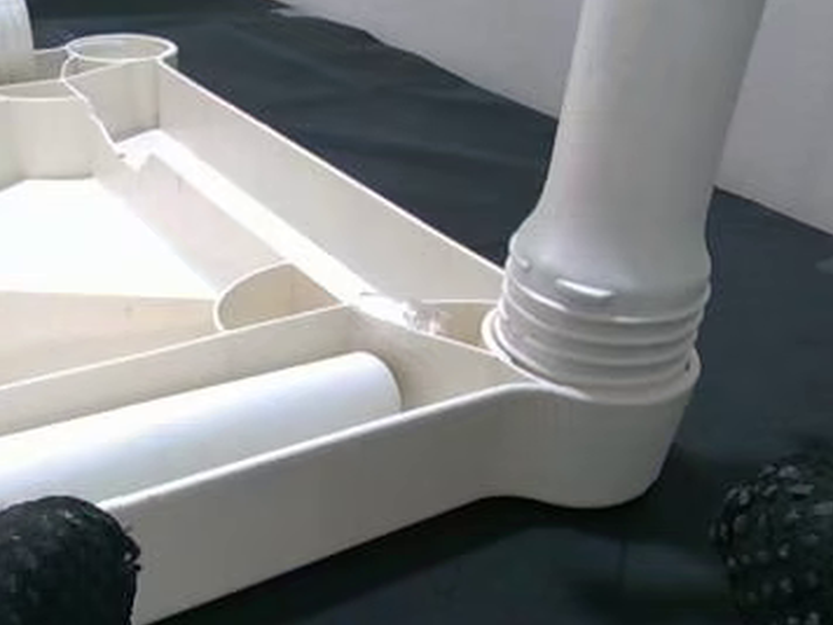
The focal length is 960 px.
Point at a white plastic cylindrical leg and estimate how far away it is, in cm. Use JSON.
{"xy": [609, 265], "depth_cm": 22.8}
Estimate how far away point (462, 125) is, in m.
0.56
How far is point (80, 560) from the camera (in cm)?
8.6
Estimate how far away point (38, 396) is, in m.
0.23
